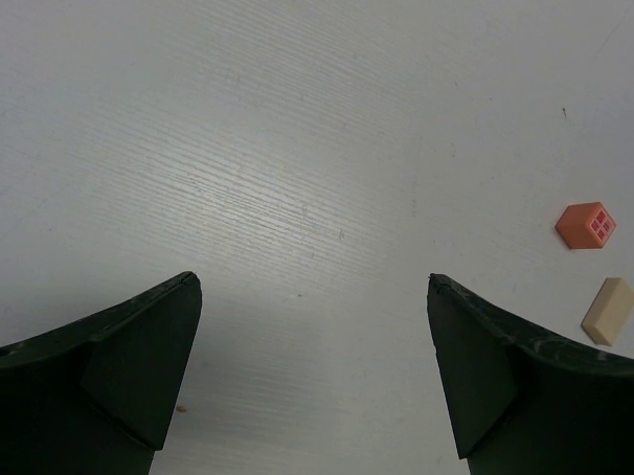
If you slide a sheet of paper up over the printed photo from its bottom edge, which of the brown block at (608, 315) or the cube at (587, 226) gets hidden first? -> The brown block
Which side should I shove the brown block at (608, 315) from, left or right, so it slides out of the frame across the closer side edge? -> Left
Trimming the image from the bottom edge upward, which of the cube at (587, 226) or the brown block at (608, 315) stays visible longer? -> The cube
